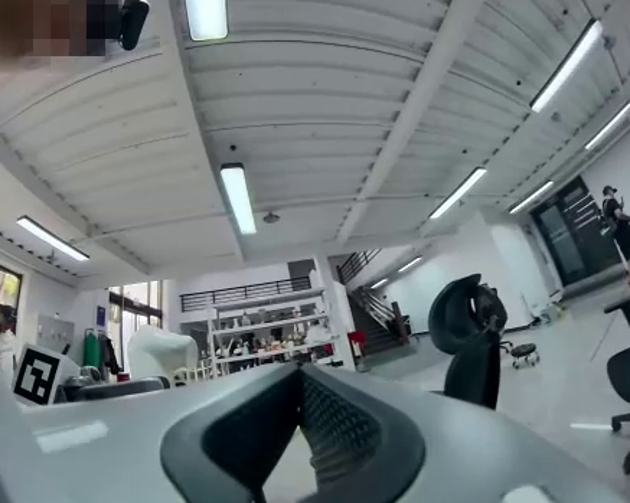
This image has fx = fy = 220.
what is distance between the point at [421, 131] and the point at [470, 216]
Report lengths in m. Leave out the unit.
3.20
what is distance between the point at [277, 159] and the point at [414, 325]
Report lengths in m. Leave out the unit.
5.96
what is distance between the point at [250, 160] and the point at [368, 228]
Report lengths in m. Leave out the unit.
2.68
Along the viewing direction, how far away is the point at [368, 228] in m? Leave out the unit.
4.09
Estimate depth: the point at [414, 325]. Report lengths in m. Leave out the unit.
5.95
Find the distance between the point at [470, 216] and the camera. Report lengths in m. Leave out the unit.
4.26
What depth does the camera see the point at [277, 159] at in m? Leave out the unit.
2.11
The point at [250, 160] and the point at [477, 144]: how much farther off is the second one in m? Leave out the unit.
0.32
